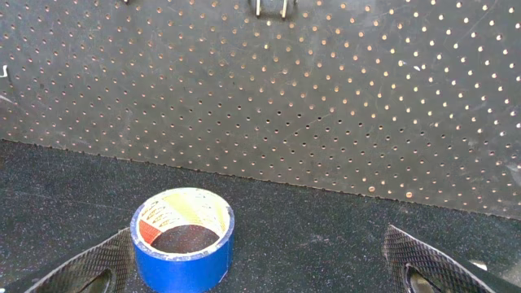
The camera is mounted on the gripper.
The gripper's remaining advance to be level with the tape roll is 6.7 centimeters.
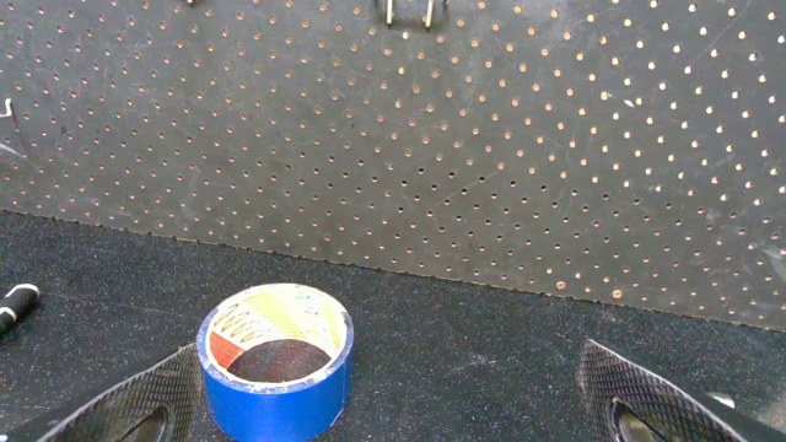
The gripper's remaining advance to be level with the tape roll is 6.7 centimeters.
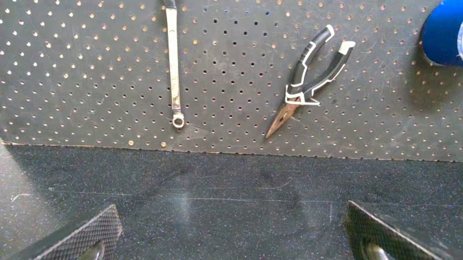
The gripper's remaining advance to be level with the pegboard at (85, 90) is 24.6 centimeters.
